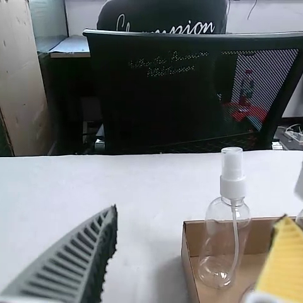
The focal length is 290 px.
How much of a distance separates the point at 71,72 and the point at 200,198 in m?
1.41

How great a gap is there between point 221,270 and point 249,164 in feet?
0.95

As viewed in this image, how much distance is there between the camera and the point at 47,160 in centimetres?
59.3

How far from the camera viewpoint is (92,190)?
1.685 feet

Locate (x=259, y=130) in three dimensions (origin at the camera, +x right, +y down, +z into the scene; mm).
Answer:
(291, -55, 797)

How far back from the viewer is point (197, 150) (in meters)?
0.83

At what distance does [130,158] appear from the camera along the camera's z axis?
0.61 m

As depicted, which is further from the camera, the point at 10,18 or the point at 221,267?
the point at 10,18

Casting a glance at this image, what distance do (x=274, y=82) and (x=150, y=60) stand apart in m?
0.31

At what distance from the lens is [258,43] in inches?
25.44

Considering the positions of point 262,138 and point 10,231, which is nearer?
point 10,231

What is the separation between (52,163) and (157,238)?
284 mm

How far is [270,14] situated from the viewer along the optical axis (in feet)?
6.32

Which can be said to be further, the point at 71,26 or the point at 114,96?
the point at 71,26

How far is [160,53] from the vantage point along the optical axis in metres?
0.64

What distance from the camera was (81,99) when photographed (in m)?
1.79

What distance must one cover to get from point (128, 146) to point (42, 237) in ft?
1.37

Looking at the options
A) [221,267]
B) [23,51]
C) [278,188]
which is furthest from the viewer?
[23,51]

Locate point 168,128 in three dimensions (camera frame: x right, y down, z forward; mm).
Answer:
(45, -62, 779)

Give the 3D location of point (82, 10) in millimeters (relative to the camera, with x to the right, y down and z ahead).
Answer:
(-444, -907, 1822)

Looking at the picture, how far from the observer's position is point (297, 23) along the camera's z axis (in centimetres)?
195.9

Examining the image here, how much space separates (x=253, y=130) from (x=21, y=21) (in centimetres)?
96.0

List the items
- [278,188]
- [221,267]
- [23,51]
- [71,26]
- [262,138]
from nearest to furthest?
1. [221,267]
2. [278,188]
3. [262,138]
4. [23,51]
5. [71,26]
